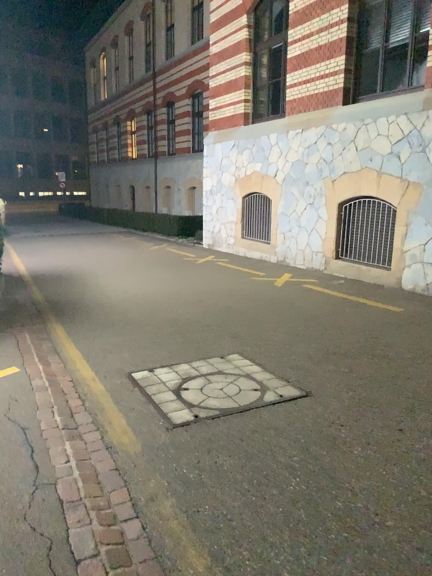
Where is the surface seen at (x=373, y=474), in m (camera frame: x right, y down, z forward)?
(0.85, 1.03, 2.57)

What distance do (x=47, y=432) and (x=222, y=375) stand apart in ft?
4.78

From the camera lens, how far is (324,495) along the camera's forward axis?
241cm

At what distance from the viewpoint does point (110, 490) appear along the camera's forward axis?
8.00 feet

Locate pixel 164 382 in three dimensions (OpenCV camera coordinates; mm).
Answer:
(-403, 800, 3816)

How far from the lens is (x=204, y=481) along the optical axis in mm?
2539

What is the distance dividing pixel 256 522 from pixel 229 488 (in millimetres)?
278

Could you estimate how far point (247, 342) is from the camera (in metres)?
4.75

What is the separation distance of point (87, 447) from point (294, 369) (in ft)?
6.24

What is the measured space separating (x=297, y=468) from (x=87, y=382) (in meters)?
1.93

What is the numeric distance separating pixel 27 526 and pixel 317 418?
6.09 ft

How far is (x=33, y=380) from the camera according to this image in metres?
3.85

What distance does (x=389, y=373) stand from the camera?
397 centimetres

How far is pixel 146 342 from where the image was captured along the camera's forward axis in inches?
188

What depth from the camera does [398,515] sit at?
2260mm

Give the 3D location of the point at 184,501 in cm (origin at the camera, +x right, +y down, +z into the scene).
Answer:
(-15, 109, 238)

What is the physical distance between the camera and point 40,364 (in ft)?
13.8
